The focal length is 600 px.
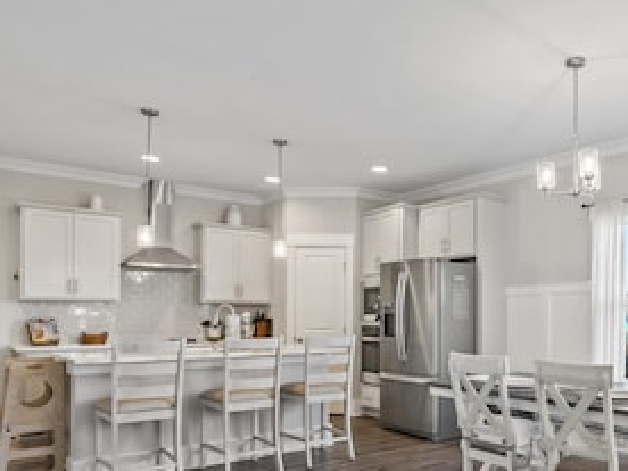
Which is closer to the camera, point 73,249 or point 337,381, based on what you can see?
point 337,381

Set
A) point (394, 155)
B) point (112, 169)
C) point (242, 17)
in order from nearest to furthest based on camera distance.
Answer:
point (242, 17) → point (394, 155) → point (112, 169)

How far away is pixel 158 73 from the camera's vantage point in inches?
166

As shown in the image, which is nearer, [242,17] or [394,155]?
[242,17]

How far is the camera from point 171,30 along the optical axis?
357cm

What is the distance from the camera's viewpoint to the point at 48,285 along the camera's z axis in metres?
6.68

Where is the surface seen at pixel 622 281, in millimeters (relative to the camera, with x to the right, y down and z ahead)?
(2562, 362, 4560)

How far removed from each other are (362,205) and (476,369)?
436cm

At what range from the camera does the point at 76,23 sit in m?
3.58

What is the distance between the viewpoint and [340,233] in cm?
735

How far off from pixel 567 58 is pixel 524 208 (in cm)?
249

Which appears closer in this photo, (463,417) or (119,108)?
(463,417)

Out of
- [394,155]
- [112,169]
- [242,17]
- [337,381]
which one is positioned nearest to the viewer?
[242,17]

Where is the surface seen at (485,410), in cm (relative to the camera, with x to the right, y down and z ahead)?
(99, 101, 326)

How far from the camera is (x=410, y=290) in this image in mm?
6070

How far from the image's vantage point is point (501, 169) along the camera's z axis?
5926 millimetres

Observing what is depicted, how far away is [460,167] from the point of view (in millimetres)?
6086

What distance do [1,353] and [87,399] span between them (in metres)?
2.38

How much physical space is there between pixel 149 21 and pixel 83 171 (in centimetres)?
392

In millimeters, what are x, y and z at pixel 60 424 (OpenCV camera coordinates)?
(-1735, 1378, 4661)

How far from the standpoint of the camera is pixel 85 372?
178 inches

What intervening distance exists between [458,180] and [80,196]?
399 centimetres

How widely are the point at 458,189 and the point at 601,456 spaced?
433 cm
